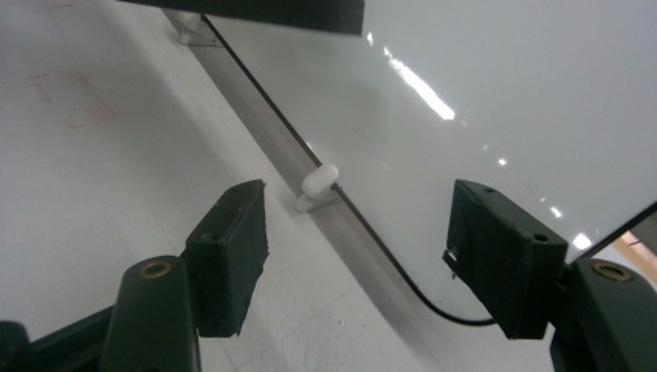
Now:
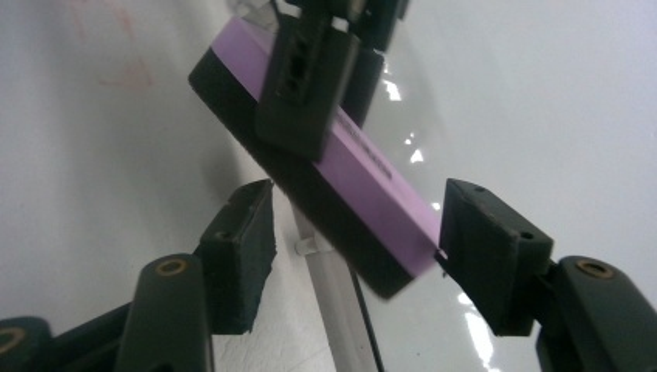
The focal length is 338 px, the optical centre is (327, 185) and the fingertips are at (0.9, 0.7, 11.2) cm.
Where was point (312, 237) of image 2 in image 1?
[307, 191]
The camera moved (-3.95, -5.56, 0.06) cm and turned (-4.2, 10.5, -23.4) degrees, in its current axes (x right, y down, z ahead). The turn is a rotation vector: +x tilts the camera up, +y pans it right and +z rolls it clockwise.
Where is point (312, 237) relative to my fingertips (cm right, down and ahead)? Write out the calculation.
In image 1: (307, 191)
Lens distortion: small
With the camera's turn undone = (307, 191) rotated by (4.2, -10.5, 23.4) degrees = (249, 145)
Disparity in y = 145 − 237 = -92 px
Pixels from centre = 145 − 185 = -40 px
Depth = (focal length × move down − pixels from centre × move ahead) ÷ disparity = (338 × (-5.56) − (-40) × 0.06) ÷ (-92) = (-1879.28 − (-2.4)) ÷ (-92) = -1876.88 ÷ (-92) = 20.4 cm
Right of the camera = (x − centre x) × depth ÷ focal length = (312 − 327) × 20.4 ÷ 338 = -0.9 cm
Down from the camera = (y − centre y) × depth ÷ focal length = (237 − 185) × 20.4 ÷ 338 = 3.1 cm
From the fingertips = (right, down, depth) − fingertips = (-0.9, 3.1, 20.4) − (0.9, 0.7, 11.2) = (-1.8, 2.4, 9.2) cm
Would closing now pinch that exact spot? no
